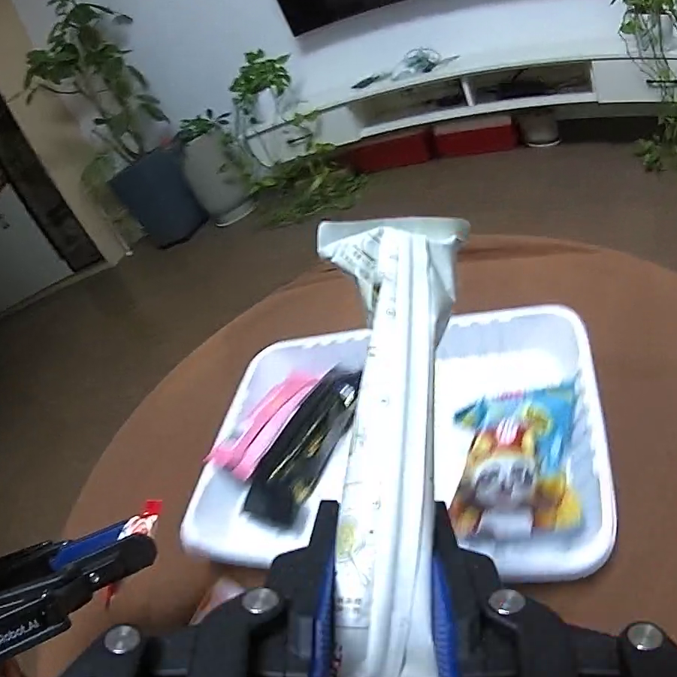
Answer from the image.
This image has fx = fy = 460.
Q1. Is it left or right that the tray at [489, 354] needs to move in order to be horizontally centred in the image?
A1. Left.

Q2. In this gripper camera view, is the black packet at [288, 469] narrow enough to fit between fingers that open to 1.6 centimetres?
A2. No.

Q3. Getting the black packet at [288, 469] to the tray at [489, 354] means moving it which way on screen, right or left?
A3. Right.

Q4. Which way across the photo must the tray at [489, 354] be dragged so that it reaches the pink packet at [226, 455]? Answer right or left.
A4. Left.

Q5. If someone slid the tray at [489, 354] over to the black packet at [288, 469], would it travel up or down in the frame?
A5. Down.

